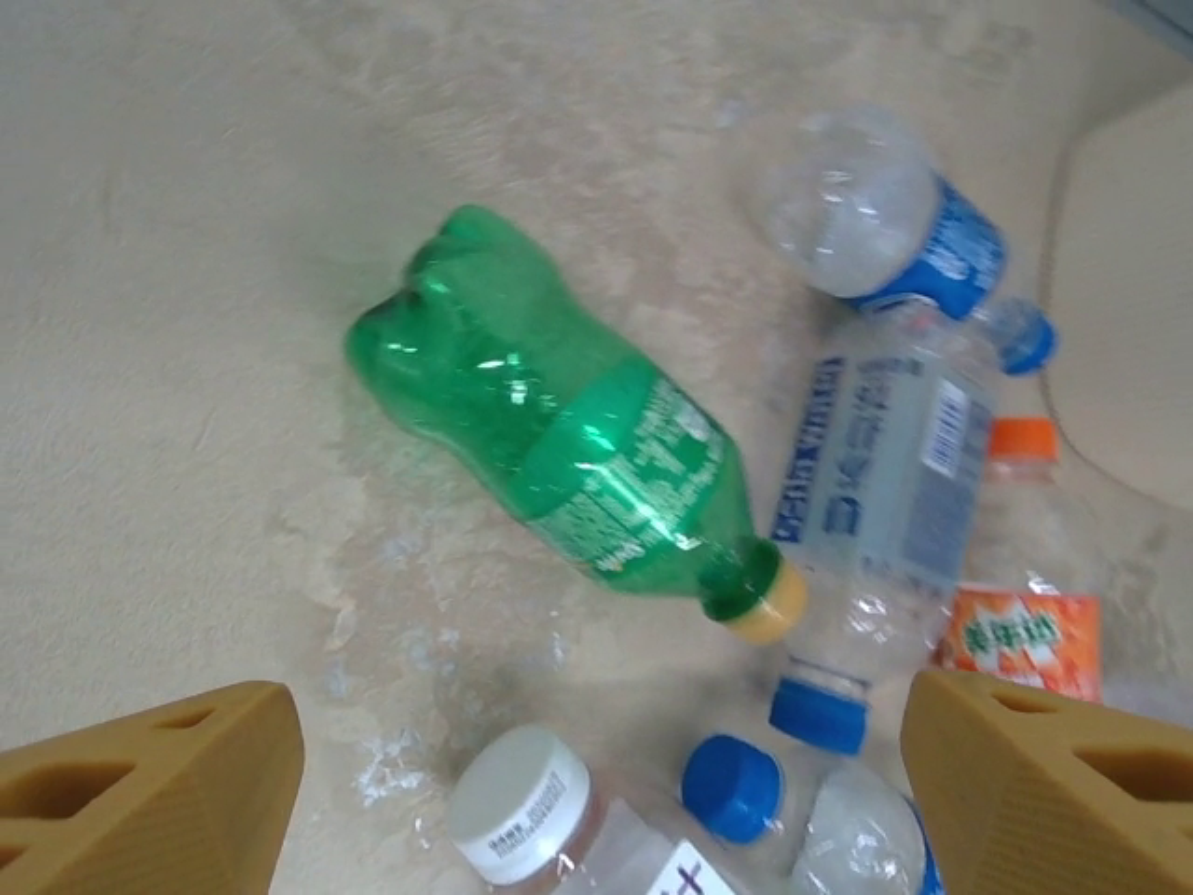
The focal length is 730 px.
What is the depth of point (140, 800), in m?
0.064
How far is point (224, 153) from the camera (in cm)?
20.5
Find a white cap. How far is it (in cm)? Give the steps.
Pixel: (519, 800)
Edges: (465, 856), (571, 751)
Span in the image = sqrt((571 - 465)^2 + (856 - 751)^2) = 149 px
Physical span: about 3.8 cm
Depth = focal length * physical span / span in the image = 730 * 3.8 / 149 = 18.6 cm
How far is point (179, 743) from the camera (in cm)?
7.4
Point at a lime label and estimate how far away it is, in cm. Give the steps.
Pixel: (630, 502)
Edges: (560, 549), (700, 409)
Span in the image = sqrt((700 - 560)^2 + (549 - 409)^2) = 198 px
Physical span: about 5.5 cm
Depth = focal length * physical span / span in the image = 730 * 5.5 / 198 = 20.3 cm
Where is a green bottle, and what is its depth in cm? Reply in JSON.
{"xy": [481, 358], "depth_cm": 18.0}
